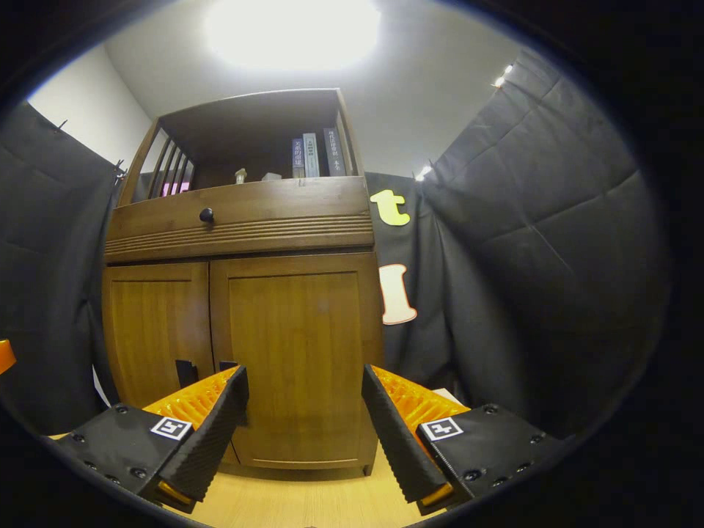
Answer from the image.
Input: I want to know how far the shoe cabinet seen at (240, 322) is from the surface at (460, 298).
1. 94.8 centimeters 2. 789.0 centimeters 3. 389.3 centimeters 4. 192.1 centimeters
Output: 1.
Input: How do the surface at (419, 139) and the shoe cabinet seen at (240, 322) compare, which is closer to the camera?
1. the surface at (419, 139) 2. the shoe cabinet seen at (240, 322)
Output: 2.
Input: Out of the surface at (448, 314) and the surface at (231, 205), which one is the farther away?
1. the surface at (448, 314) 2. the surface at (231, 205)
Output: 1.
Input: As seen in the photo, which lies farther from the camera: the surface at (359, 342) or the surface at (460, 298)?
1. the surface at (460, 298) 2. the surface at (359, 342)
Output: 1.
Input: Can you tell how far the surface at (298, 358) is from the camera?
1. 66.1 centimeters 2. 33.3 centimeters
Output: 2.
